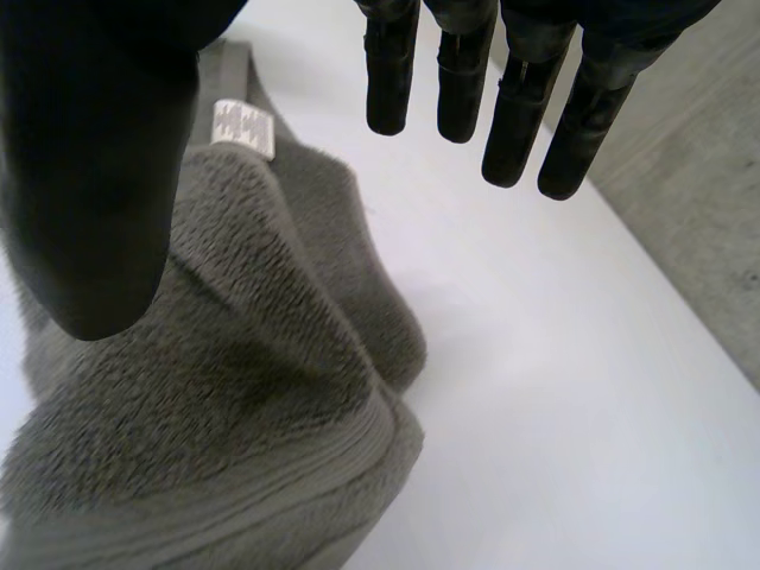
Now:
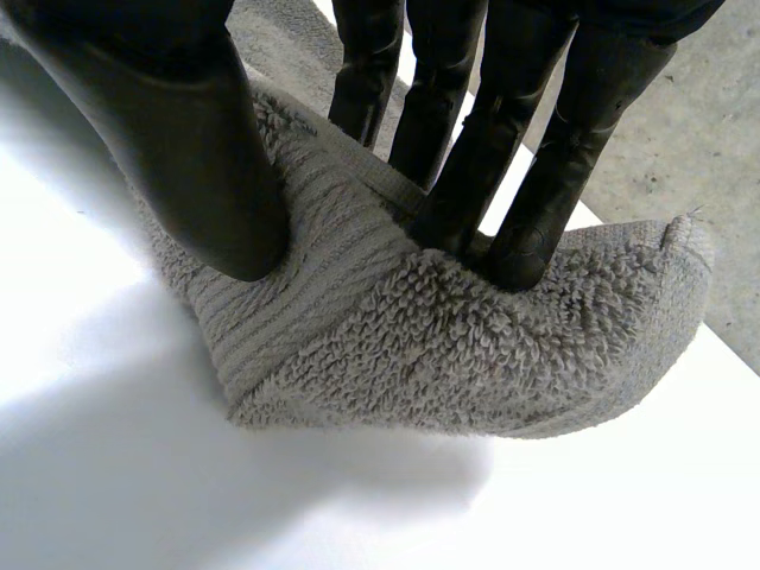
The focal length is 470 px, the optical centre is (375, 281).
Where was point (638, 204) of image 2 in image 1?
[733, 300]
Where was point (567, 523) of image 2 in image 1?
out of view
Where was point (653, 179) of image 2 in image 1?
[753, 277]
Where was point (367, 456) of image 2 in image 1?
out of view
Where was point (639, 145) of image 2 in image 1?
[742, 242]
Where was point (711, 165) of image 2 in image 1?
out of view
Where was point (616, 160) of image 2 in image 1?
[716, 252]
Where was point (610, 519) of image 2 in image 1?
out of view
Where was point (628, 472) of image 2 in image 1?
out of view
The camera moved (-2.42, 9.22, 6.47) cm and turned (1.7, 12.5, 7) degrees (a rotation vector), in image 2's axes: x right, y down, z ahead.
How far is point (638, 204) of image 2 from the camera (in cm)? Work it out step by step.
Match in image 1: (733, 300)
Lens distortion: small
Corrected for the turn = (733, 300) rotated by (-1.7, -12.5, -7) degrees = (593, 278)
Disparity in y = 278 - 204 = 74 px
Pixels from centre = 278 - 281 = -3 px
Depth = (focal length × move down - pixels from centre × move ahead) / disparity = (470 × 9.22 - (-3) × 6.47) / 74 = (4333.4 - (-19.41)) / 74 = 4352.81 / 74 = 58.8 cm
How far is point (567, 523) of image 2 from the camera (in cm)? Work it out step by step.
Match in image 1: out of view, so can't triangulate
Estimated depth ≈ 18.5 cm
